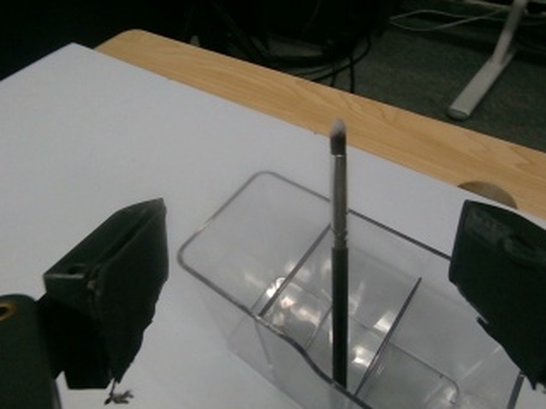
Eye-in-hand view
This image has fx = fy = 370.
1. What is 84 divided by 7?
84 divided by 7 is 12.
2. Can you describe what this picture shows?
A robot gripper's two dark jaws are open around a clear plastic container holding an upright brush, on a white surface with a wood-coloured strip behind it.
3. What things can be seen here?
Gripper jaws, brush, clear container, white surface, wood-coloured strip, cables, pale metal leg
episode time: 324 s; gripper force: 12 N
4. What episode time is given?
324 s
5. quick check: the point at (408,118) or the point at (270,55) closer to cam?
The point at (408,118).
6. Identify whichever of the point at (241,89) and the brush at (338,256) lies farther from the camera.
The point at (241,89).
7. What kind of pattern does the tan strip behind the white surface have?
It has a light wood-grain pattern.
